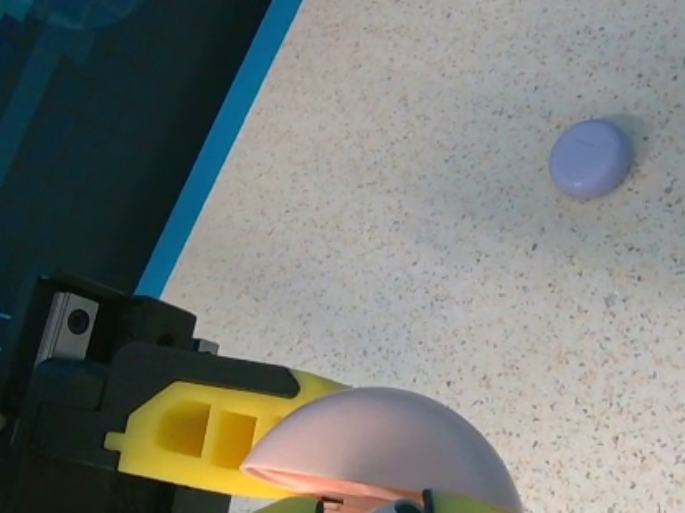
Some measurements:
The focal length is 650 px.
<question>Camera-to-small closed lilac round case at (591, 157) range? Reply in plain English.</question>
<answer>I'd say 386 mm.</answer>
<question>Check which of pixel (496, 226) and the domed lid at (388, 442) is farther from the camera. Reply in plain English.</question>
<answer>Pixel (496, 226).</answer>
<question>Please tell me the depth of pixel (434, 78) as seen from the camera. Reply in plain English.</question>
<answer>Maybe 529 mm.</answer>
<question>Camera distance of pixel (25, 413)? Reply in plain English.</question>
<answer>Roughly 148 mm from the viewpoint.</answer>
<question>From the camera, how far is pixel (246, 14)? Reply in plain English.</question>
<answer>Estimated at 759 mm.</answer>
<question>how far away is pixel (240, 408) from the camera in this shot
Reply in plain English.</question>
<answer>Estimated at 134 mm.</answer>
